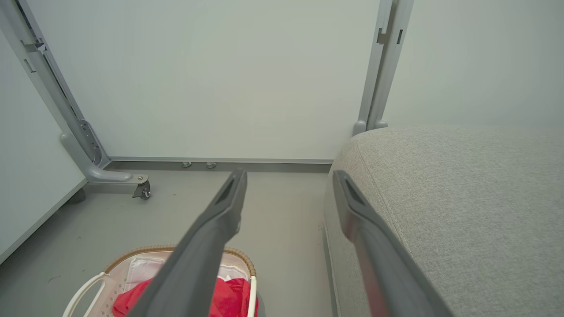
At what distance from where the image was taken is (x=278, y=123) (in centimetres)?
75.9

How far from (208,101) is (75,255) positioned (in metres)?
0.633

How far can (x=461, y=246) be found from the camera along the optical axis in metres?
0.217

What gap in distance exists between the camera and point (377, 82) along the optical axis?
2.162 feet

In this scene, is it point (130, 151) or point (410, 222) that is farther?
point (130, 151)

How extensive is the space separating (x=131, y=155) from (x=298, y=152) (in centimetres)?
68.9

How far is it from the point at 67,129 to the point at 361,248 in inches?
38.99

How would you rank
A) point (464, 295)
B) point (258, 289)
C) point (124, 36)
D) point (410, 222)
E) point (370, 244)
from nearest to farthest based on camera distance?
point (370, 244) → point (464, 295) → point (410, 222) → point (258, 289) → point (124, 36)

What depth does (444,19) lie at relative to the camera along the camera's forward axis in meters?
0.543

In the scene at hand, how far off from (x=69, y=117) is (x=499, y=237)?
1151 mm

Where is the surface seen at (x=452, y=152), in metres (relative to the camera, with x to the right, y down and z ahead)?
(0.269, -0.035, 0.335)

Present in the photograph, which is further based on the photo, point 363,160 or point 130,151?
point 130,151

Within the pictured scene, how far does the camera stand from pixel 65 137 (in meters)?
0.677

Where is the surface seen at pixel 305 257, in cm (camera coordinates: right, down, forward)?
(6.6, 23.6, 61.6)

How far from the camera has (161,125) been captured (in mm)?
793

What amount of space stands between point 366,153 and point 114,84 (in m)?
0.827

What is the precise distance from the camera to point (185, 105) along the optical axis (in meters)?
0.740

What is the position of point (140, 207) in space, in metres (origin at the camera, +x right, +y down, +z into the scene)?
(-0.520, 0.120, 0.783)

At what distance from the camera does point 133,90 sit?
71.7cm

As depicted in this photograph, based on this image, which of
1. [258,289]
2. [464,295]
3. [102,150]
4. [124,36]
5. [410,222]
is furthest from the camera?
[102,150]

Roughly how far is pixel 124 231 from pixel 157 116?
0.411 m

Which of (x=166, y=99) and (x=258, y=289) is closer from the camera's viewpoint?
(x=258, y=289)

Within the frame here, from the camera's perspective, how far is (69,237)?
0.678 metres
